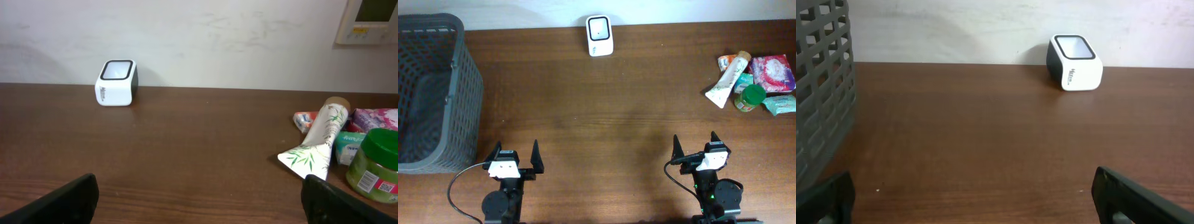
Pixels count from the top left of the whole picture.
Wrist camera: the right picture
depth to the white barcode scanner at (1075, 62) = 0.501 metres.
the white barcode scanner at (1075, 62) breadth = 0.122 metres.
